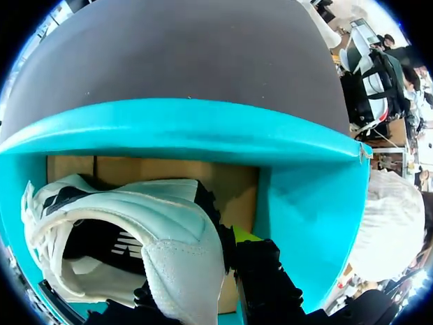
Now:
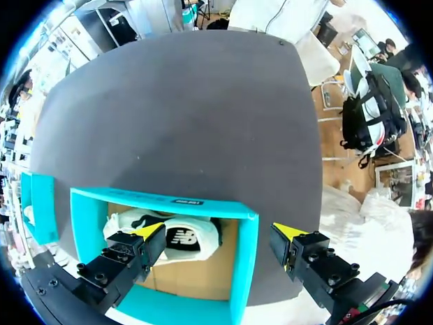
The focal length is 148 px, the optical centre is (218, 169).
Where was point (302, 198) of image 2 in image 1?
hidden
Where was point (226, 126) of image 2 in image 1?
[230, 43]
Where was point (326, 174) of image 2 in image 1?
hidden
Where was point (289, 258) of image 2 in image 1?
on the gripper
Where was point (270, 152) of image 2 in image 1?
[295, 84]
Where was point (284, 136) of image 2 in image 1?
[308, 72]
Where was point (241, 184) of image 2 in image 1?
hidden
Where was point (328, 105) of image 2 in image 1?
hidden
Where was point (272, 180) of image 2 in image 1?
hidden
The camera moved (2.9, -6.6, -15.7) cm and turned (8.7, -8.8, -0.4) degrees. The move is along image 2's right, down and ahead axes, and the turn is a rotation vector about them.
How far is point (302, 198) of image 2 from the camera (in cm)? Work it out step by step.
Match in image 1: hidden, so can't triangulate
Estimated depth ~ 33.1 cm
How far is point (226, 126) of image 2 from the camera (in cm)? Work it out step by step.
Match in image 1: (230, 43)
Lens distortion: too large to triangulate
Estimated depth ~ 34.9 cm
